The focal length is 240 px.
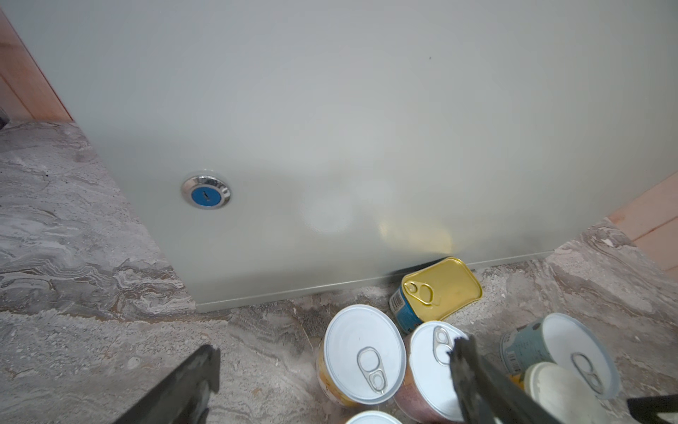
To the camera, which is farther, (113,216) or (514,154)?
(113,216)

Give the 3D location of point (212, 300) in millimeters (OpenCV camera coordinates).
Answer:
(-126, 81, 251)

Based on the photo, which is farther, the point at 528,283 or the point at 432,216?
the point at 528,283

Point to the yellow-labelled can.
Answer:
(364, 354)

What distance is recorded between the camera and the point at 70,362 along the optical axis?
0.720 ft

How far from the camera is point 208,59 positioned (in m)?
0.095

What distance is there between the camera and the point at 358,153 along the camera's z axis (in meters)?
0.148

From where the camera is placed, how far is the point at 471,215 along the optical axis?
0.240 metres

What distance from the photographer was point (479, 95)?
13.6cm

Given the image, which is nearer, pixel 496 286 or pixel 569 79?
pixel 569 79

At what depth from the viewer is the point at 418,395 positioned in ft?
0.657

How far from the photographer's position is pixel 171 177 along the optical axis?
0.131m

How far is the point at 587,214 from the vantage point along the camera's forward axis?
1.006ft

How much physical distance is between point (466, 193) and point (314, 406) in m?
0.234

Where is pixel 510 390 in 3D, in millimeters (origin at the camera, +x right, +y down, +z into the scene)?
(50, 45, 66)

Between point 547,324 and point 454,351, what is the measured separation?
266mm

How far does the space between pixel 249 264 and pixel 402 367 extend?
6.28 inches

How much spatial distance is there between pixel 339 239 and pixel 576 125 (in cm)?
19.6

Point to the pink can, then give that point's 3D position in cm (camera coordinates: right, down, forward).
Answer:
(433, 366), at (9.1, 12.4, 21.3)
